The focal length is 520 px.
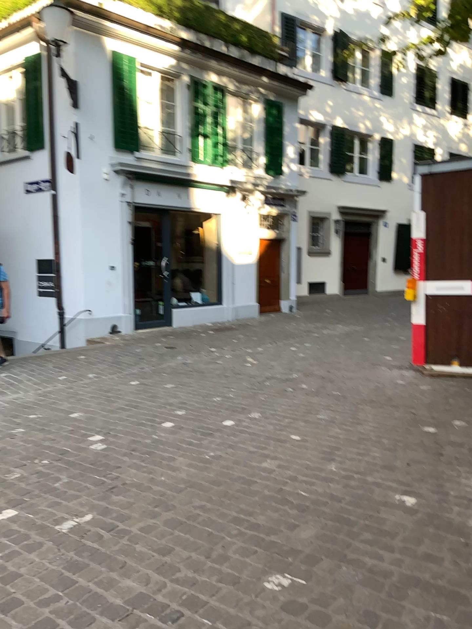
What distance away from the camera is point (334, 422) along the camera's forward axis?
427cm

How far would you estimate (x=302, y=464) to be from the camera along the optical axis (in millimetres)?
3418

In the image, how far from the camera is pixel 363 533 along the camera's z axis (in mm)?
2521

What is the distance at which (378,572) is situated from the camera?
2207 millimetres

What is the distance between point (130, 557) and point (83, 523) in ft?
1.47

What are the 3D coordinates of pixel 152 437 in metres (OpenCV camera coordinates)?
(-0.64, 1.01, 4.07)

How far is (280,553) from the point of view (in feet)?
7.77

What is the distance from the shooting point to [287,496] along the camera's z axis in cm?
295

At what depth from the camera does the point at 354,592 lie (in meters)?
2.09

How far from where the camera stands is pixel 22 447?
3928 mm

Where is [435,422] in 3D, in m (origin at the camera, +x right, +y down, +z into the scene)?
(1.62, 0.93, 4.24)

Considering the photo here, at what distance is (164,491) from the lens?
3.06 m

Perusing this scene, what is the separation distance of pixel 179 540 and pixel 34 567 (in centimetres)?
64

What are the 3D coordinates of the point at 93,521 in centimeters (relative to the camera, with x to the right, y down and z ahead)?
(-73, 110, 270)

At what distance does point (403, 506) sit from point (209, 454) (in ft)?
4.52
